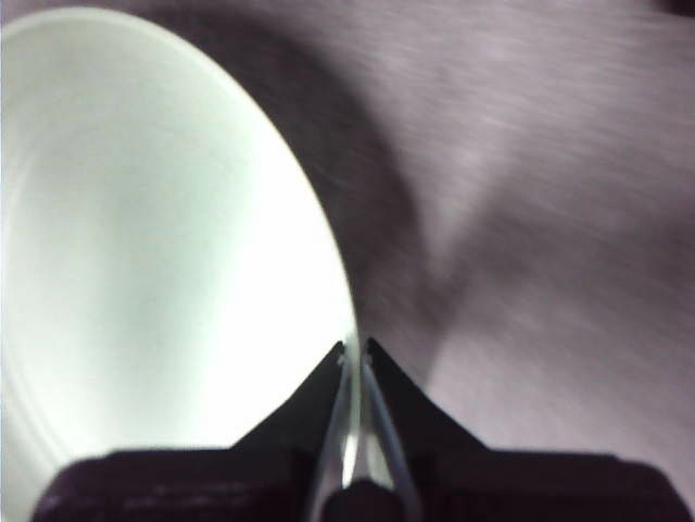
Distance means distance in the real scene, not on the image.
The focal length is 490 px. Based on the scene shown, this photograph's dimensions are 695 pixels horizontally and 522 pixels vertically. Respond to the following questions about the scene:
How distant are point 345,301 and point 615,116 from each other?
8.2 centimetres

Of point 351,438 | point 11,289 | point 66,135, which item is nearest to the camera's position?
point 351,438

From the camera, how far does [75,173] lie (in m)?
0.177

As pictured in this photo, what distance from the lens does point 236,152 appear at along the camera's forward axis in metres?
0.151

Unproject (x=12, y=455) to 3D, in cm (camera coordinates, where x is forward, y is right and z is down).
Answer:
(18.6, -13.1, 7.4)

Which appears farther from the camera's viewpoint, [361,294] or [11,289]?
[11,289]

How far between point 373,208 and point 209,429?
0.098 metres

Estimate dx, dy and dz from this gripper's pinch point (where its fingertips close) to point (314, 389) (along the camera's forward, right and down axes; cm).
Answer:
(-3.3, -0.8, 0.1)

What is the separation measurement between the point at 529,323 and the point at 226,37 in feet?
0.432

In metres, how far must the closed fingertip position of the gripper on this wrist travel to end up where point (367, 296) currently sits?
0.025

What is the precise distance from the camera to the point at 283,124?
0.158 metres

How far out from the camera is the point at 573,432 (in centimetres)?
13.5

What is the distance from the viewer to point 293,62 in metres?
0.155

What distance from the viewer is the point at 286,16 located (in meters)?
0.154

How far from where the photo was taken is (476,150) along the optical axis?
0.447ft

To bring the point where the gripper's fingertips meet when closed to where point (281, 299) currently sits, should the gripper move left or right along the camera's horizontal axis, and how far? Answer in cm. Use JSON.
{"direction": "left", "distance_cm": 2.3}

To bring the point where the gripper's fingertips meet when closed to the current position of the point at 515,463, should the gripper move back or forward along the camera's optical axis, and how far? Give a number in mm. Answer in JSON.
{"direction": "back", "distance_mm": 77}

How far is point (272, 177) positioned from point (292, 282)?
32 millimetres

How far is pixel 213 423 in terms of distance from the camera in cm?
17.3

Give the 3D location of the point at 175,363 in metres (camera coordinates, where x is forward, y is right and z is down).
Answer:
(0.178, -0.065, 0.038)

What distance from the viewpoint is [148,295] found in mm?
178

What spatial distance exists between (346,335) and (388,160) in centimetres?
5.4

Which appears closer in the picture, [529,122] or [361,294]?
[529,122]

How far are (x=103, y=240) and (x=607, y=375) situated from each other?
172 mm

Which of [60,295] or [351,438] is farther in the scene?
[60,295]

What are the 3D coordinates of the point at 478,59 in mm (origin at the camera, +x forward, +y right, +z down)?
(133, 33, -54)

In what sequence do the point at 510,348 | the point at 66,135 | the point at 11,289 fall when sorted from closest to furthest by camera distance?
the point at 510,348
the point at 66,135
the point at 11,289
